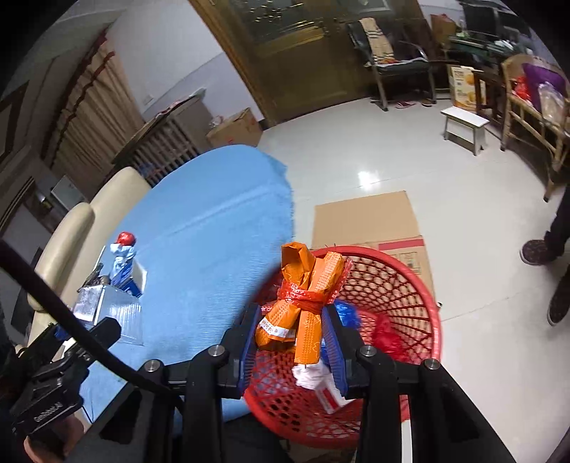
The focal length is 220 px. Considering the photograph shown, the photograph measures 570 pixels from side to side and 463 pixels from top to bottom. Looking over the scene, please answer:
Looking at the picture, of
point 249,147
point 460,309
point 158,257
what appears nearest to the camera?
point 158,257

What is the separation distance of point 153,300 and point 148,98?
2.886 meters

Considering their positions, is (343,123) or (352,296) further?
(343,123)

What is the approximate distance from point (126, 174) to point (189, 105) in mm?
1436

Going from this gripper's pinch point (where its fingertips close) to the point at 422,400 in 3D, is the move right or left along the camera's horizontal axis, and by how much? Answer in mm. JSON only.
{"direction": "right", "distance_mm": 45}

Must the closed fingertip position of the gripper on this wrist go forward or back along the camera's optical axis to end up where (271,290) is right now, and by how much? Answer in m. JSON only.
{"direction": "forward", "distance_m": 0.150}

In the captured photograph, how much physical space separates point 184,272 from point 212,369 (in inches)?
10.85

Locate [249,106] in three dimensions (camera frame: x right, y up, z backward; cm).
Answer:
(-43.7, 164.4, -206.9)

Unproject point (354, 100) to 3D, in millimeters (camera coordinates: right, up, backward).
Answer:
(745, 1671, -1940)

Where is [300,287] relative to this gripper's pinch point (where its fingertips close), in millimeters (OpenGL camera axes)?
(6, 15, 4)

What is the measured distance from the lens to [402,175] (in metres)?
1.048

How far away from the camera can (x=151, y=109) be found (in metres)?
1.930

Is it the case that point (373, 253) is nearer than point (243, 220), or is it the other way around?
point (373, 253)

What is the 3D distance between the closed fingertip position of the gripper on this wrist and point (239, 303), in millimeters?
119

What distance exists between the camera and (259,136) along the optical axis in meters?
2.170

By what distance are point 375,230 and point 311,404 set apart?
339 millimetres

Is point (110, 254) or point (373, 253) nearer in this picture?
point (373, 253)

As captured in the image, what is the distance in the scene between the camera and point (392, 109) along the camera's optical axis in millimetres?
1526

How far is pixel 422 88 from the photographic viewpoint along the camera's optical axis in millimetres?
1517

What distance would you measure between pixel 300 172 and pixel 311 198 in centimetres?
32.8

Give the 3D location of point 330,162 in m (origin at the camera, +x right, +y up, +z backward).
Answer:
(0.287, 0.596, -1.380)

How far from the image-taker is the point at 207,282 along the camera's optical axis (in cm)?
27.2

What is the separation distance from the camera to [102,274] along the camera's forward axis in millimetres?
529

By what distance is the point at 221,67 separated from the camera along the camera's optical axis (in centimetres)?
164.7

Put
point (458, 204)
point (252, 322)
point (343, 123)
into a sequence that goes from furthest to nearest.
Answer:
point (343, 123), point (458, 204), point (252, 322)

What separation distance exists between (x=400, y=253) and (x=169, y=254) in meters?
0.431

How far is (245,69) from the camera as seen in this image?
1.702 m
